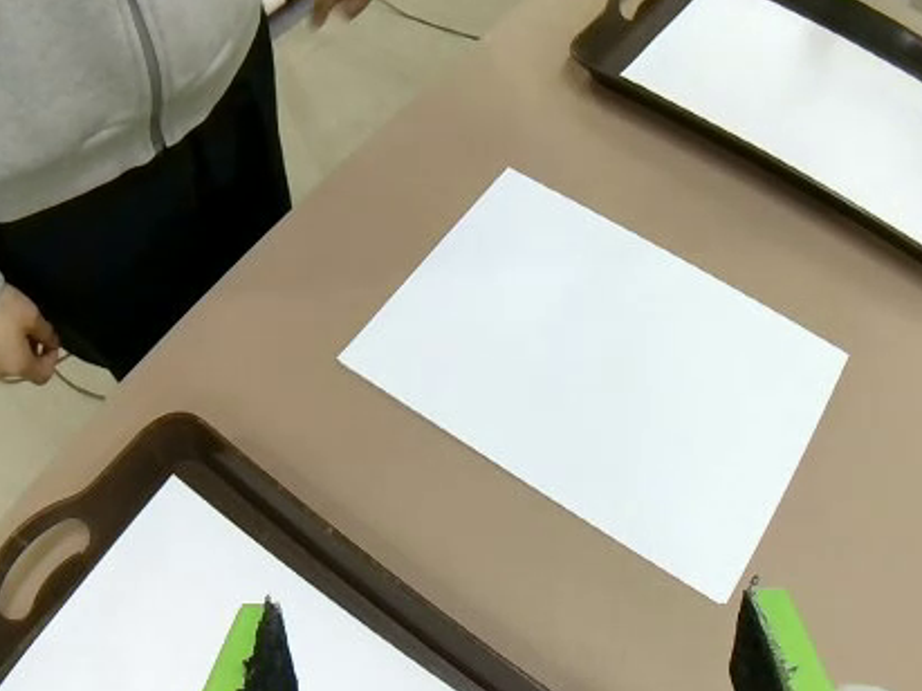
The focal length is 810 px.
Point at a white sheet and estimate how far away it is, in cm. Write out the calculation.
Position in the image: (635, 389)
Edge pixels: (426, 261), (787, 482)
Span in the image = √((787 - 426)² + (482 - 261)²) = 423 px
Actual span ≈ 30.0 cm
Distance = focal length × actual span / span in the image = 810 × 30.0 / 423 = 57.4 cm
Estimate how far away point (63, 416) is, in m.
1.51
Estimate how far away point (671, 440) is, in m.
0.53
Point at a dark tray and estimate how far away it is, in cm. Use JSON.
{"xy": [606, 48], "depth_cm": 68.2}
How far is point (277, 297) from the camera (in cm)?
56.4
